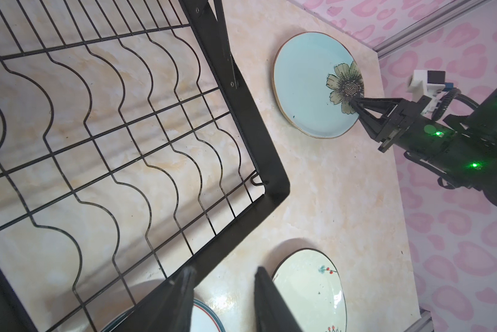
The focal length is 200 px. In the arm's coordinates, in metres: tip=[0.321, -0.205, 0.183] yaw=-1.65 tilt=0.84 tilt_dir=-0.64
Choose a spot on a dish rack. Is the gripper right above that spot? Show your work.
Dish rack: pixel (254, 131)
Going straight down, the gripper lands at: (151, 237)
Error right in the picture ~ 0.117 m
Error up in the picture ~ 0.125 m
Picture right, in the arm's axes = (cos(yaw), sin(yaw)) = (cos(-1.65), sin(-1.65)) = (-0.079, -0.997)
Picture up, in the arm's axes = (-sin(yaw), cos(yaw)) = (0.997, -0.079)
Move = error right * picture right + error up * picture up = 0.117 * (-0.079, -0.997) + 0.125 * (0.997, -0.079) = (0.115, -0.127) m
Target = tip + move = (0.321, -0.205) + (0.115, -0.127) = (0.436, -0.332) m
Distance to move = sqrt(0.115**2 + (-0.127)**2) = 0.171 m
Lined up (within 0.02 m)? 0.171 >= 0.02, so no
